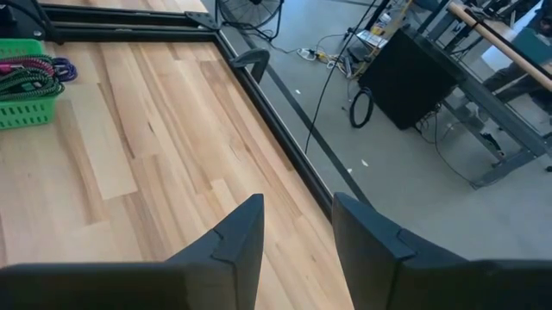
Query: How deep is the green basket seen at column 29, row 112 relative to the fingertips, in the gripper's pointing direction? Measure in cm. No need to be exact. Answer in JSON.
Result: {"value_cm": 24}
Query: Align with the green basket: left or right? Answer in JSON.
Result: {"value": "left"}
